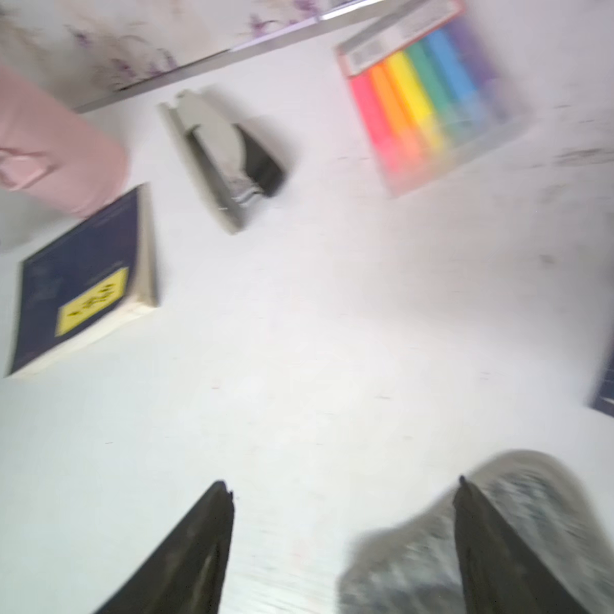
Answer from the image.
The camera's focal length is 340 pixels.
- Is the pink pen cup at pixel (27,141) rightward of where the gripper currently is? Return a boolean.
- False
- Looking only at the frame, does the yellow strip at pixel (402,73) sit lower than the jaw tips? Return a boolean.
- False.
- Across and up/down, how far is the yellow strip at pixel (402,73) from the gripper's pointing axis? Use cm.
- Right by 4.9 centimeters, up by 11.7 centimeters.
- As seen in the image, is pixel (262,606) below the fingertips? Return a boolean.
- True.
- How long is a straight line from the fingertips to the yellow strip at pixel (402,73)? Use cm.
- 26.3 centimeters.
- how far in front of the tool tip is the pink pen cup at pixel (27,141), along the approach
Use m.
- 0.254 meters.
